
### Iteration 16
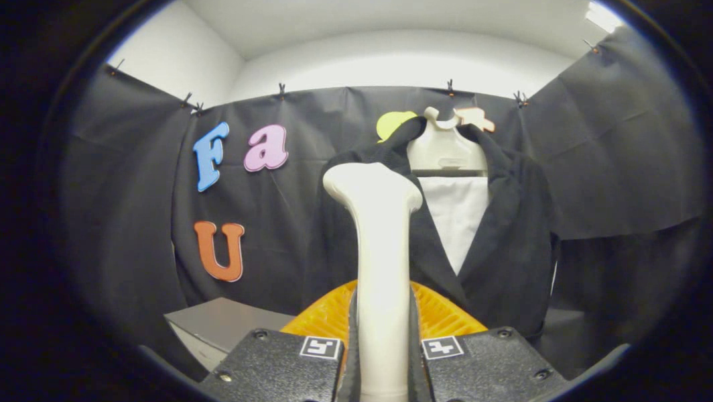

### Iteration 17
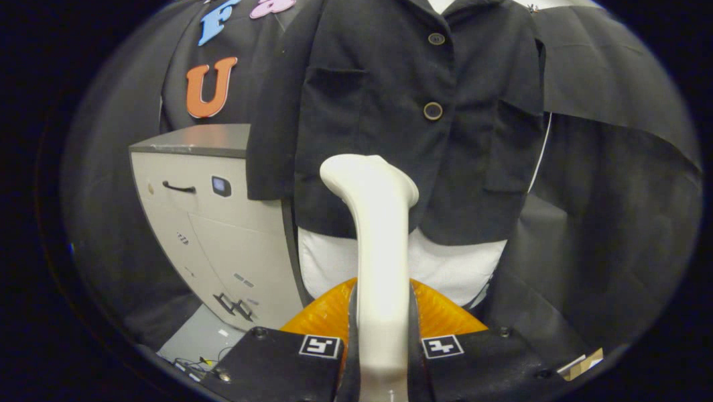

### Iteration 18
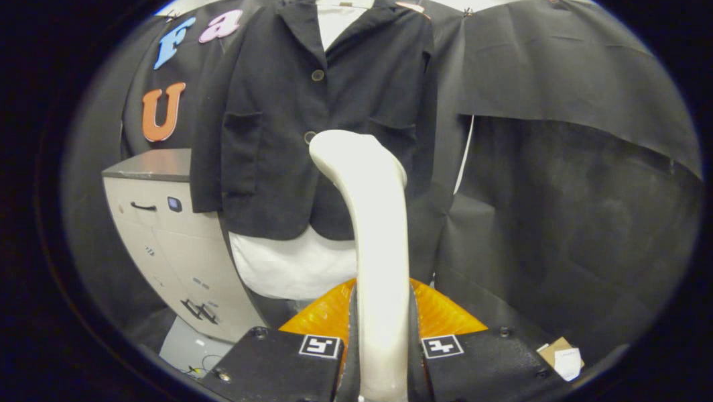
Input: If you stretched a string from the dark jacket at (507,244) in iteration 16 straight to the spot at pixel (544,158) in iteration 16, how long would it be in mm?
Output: Somewhere around 742 mm.
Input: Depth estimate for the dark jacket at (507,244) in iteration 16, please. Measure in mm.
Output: The dark jacket at (507,244) in iteration 16 sits about 247 mm away.
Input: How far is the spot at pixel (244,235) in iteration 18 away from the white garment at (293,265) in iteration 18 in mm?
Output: roughly 112 mm
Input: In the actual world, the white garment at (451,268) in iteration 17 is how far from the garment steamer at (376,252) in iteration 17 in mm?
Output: About 233 mm, straight-line.
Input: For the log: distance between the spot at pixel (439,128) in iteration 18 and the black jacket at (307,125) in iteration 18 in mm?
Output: That's roughly 707 mm.
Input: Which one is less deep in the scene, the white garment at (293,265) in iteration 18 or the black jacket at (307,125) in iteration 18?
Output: The black jacket is closer.
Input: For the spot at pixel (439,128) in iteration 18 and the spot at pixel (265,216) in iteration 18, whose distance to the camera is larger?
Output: Looks like the spot at pixel (439,128) in iteration 18.
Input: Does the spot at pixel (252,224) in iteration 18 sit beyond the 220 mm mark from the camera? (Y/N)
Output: Y.
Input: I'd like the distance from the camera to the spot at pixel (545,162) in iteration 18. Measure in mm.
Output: I'd say 481 mm.
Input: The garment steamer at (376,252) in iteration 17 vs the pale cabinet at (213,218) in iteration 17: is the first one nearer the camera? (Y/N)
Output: Y.
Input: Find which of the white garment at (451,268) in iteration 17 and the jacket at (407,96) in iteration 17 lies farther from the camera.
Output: Looks like the white garment.
